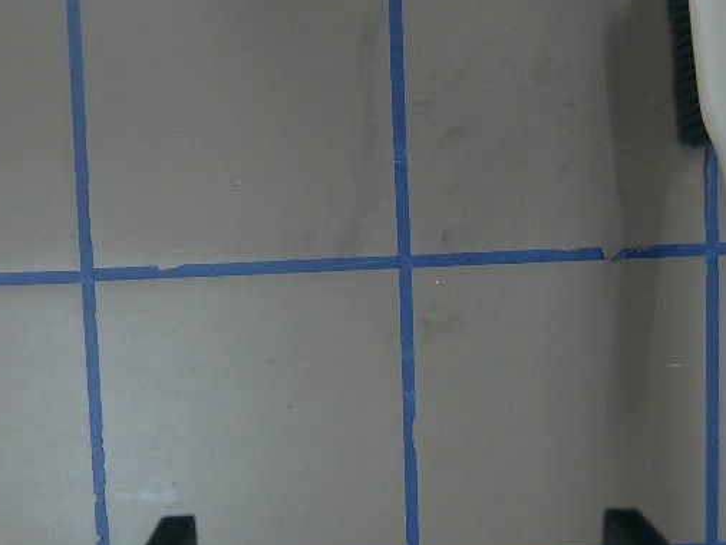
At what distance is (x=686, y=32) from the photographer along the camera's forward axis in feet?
1.676

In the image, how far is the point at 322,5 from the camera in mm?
502

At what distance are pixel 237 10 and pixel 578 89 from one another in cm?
26.3

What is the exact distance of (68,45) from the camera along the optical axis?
498 mm

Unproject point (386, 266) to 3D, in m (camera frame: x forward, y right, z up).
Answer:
(0.512, 0.018, 0.005)

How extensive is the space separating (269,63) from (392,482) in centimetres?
33.5

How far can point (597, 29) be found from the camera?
20.07 inches

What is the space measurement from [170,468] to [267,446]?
0.257ft

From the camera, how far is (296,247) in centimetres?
50.9

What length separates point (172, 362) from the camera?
0.510 meters

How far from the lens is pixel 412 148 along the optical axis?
0.509 m

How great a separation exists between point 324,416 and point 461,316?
0.431 feet

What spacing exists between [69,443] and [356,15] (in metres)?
0.396

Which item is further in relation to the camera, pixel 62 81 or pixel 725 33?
pixel 62 81

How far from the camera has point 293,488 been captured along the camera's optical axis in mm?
517

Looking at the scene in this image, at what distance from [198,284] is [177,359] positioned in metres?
0.060

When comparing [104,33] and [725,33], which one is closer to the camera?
[725,33]

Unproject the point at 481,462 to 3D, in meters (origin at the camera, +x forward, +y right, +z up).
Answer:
(0.520, 0.093, -0.149)

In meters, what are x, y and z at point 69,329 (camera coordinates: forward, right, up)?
(0.507, -0.226, -0.044)

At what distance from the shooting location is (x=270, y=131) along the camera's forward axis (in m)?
0.505
